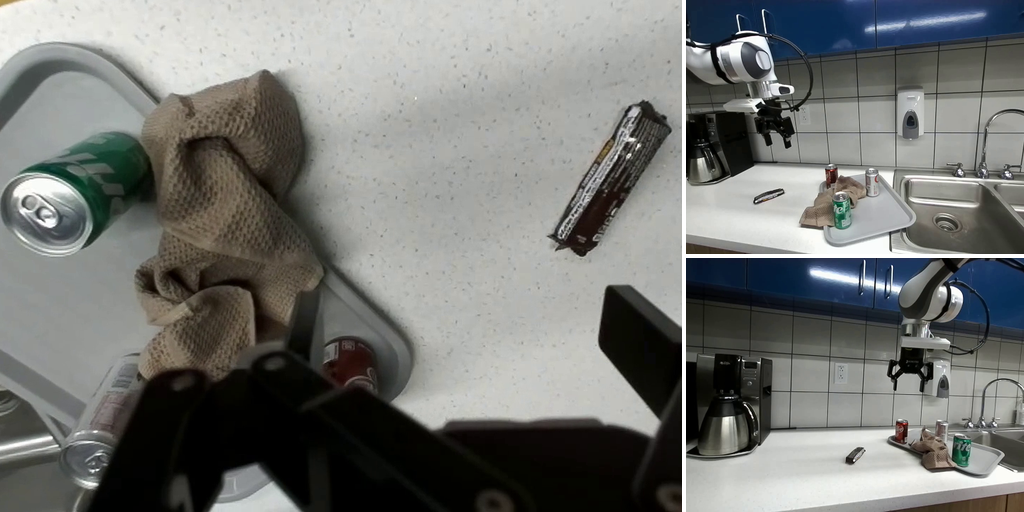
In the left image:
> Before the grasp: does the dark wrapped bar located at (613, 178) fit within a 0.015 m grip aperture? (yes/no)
No
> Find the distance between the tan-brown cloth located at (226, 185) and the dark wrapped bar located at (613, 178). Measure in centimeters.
28.7 cm
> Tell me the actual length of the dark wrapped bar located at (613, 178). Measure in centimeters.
12.1 cm
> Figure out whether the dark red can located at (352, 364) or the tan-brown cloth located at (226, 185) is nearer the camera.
The tan-brown cloth
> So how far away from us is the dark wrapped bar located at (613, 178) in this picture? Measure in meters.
0.395 m
